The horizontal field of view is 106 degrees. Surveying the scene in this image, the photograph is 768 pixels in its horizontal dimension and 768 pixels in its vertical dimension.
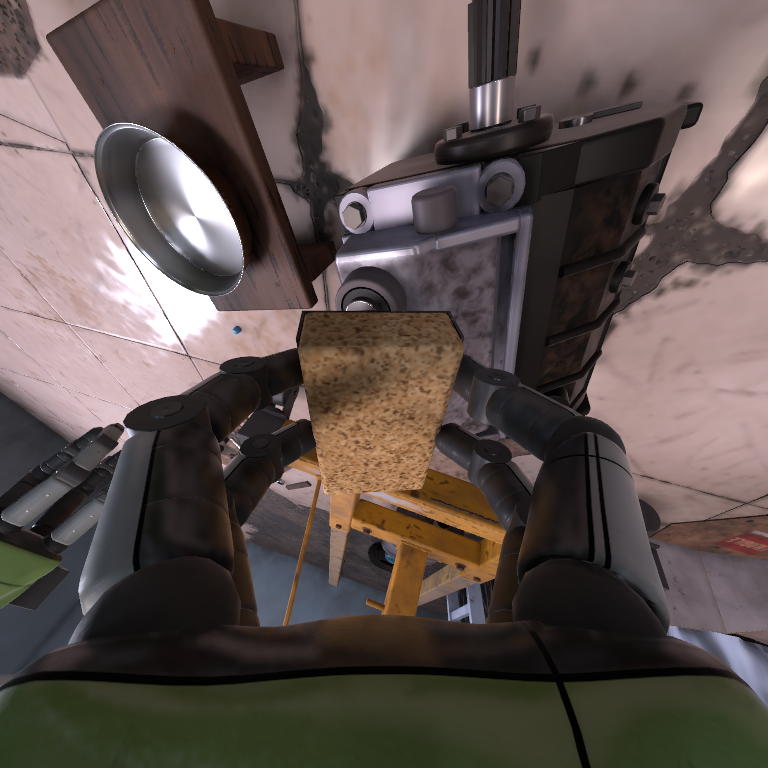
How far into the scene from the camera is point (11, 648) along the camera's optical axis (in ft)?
5.744

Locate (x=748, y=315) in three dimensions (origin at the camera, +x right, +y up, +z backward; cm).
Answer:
(41.4, 7.8, -32.3)

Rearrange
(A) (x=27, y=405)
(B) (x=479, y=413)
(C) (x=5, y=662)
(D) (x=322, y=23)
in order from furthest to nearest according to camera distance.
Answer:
(C) (x=5, y=662), (A) (x=27, y=405), (D) (x=322, y=23), (B) (x=479, y=413)

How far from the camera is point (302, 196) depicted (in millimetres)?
376

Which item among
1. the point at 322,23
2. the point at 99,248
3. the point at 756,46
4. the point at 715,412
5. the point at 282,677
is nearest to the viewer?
the point at 282,677

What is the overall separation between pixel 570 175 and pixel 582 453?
196 mm

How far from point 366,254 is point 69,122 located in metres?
0.553

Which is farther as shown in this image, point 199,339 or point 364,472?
point 199,339

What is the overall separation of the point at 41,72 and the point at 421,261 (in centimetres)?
59.0

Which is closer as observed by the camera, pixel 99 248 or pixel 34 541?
pixel 34 541

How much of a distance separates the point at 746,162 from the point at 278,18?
1.459ft

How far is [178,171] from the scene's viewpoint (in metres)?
0.272

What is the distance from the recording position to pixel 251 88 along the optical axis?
312 millimetres

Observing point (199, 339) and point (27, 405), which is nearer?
point (199, 339)

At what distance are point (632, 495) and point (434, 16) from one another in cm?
38.4

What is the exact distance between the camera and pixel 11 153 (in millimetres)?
458

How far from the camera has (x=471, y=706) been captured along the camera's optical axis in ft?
0.078

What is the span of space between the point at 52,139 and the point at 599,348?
2.625 feet

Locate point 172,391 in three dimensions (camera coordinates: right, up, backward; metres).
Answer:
(-0.653, -0.023, -0.877)

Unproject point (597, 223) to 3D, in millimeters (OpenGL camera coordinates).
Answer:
(147, 111, -196)

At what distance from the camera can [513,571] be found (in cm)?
7.8

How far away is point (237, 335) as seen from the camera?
60.5cm

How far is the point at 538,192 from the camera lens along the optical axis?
0.178 metres
